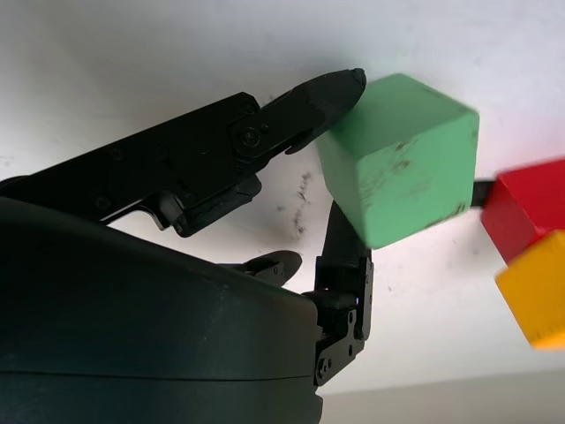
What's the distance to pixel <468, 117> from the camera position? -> ~10.7cm
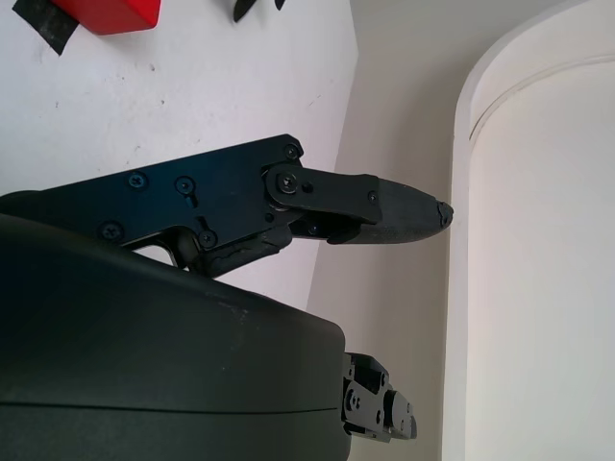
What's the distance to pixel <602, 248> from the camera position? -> ~63.1cm
